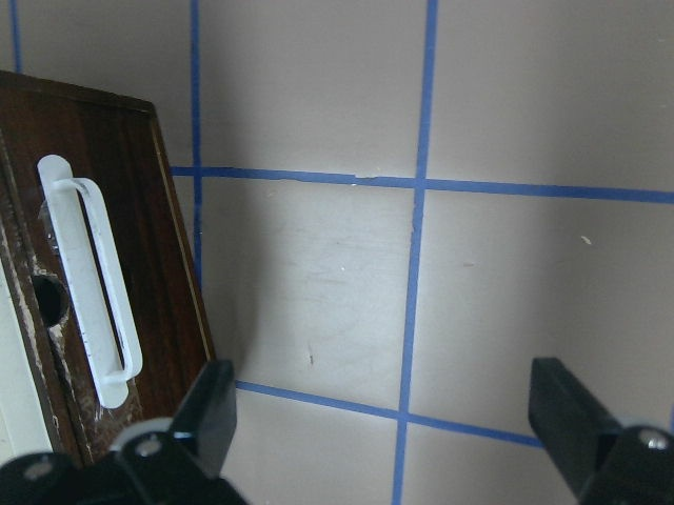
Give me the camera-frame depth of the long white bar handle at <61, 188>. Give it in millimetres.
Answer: 375mm
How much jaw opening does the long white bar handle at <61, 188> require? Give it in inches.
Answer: 1.5in
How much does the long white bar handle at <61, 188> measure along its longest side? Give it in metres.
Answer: 0.199m
